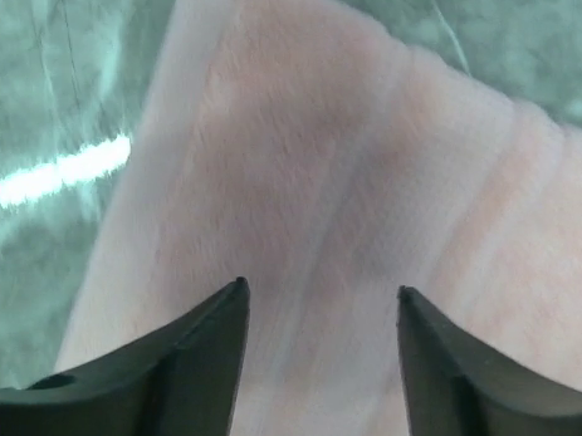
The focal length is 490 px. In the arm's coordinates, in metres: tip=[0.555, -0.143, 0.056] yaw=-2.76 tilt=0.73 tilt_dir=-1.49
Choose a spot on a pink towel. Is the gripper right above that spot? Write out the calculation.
Pink towel: at (316, 161)
Going straight down, the gripper lands at: (302, 267)
Gap right in the image ≈ 0.005 m
Gap up in the image ≈ 0.039 m
Image right, in the arm's axes = (cos(yaw), sin(yaw)) = (cos(-2.76), sin(-2.76)) = (-0.928, -0.372)
Image up, in the arm's axes = (-sin(yaw), cos(yaw)) = (0.372, -0.928)
Move = gap right × image right + gap up × image up = 0.005 × (-0.928, -0.372) + 0.039 × (0.372, -0.928) = (0.010, -0.038) m
Target = tip + move = (0.555, -0.143) + (0.010, -0.038) = (0.565, -0.181) m
Length of the move = √(0.010² + (-0.038)²) = 0.039 m
Lined up (within 0.02 m)? 0.039 ≥ 0.02, so no
